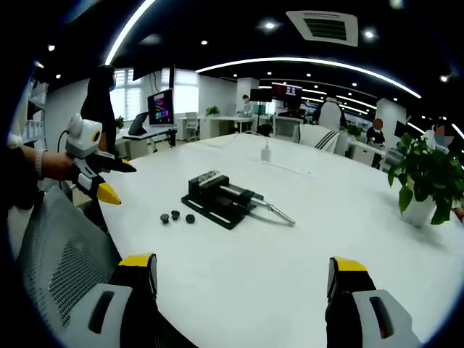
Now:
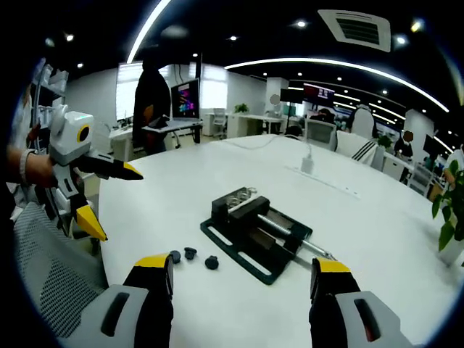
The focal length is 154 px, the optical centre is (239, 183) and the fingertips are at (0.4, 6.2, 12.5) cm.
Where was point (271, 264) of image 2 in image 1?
[231, 217]
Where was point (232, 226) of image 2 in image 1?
[203, 196]
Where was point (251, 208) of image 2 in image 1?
[215, 182]
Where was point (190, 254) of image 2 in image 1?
[175, 215]
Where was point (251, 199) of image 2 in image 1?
[216, 177]
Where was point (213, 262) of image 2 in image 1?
[191, 217]
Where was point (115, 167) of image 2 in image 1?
[116, 162]
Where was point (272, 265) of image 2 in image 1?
[231, 217]
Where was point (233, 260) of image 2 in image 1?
[205, 217]
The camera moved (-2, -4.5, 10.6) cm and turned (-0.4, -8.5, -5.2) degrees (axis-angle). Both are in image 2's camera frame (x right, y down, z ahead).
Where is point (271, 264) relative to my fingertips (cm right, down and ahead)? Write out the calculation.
Same point in image 1: (231, 217)
Lens distortion: too large to triangulate
Depth: about 17.8 cm
Right of the camera: about 4.2 cm
Down from the camera: about 10.6 cm
Offset = (right, down, depth) - fingertips = (4.2, 10.6, 17.8) - (0.4, 6.2, 12.5) = (3.8, 4.4, 5.3) cm
Is that point where the fingertips would close? no
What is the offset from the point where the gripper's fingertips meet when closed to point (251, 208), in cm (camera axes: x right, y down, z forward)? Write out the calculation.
Same point in image 1: (215, 182)
Lens distortion: small
With the camera's turn undone = (215, 182) rotated by (0.4, 8.5, 5.2) degrees = (238, 180)
Parallax in y = 180 - 208 = -28 px
Pixels from centre = 180 - 183 = -3 px
Depth = (focal length * move down - pixels from centre * move ahead) / parallax = (154 * (-4.5) - (-3) * 10.6) / (-28) = (-693 - (-31.8)) / (-28) = -661.2 / (-28) = 23.6 cm
Right of the camera: about 2.0 cm
Down from the camera: about 3.8 cm
Offset = (right, down, depth) - fingertips = (2.0, 3.8, 23.6) - (0.4, 6.2, 12.5) = (1.6, -2.4, 11.1) cm
Is that point where the fingertips would close? no
